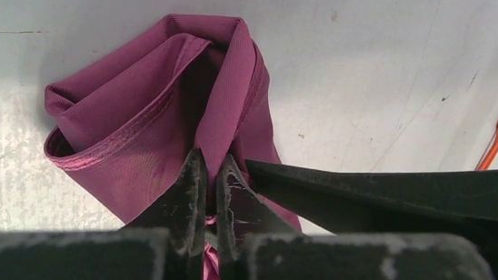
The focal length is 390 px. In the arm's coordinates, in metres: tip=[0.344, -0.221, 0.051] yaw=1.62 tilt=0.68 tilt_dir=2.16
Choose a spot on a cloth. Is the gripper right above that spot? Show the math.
Cloth: pixel (170, 98)
Going straight down, the gripper lands at: (189, 137)
Error right in the picture ≈ -0.008 m
Error up in the picture ≈ 0.020 m
Picture right, in the arm's axes = (cos(yaw), sin(yaw)) = (cos(1.62), sin(1.62)) = (-0.049, 0.999)
Picture up, in the arm's axes = (-sin(yaw), cos(yaw)) = (-0.999, -0.049)
Move = error right × picture right + error up × picture up = -0.008 × (-0.049, 0.999) + 0.020 × (-0.999, -0.049) = (-0.020, -0.009) m
Target = tip + move = (0.344, -0.221) + (-0.020, -0.009) = (0.324, -0.230) m
Length of the move = √((-0.020)² + (-0.009)²) = 0.022 m
Lined up (within 0.02 m)? 0.022 ≥ 0.02, so no
